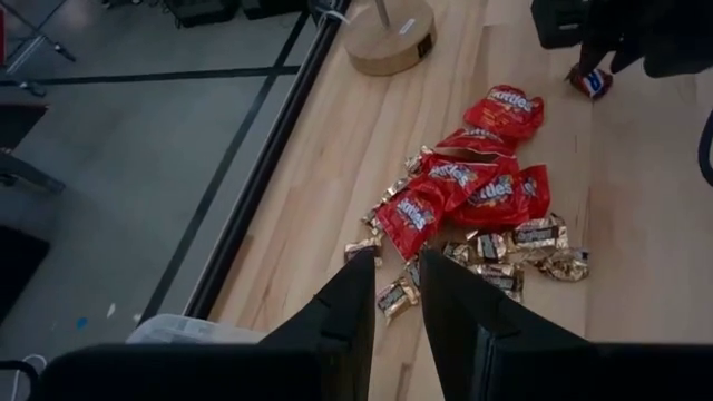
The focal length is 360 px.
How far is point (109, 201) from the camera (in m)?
2.021
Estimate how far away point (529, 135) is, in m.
0.405
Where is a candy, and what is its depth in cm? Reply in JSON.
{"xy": [508, 113], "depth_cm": 41.7}
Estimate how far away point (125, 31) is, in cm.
309.3
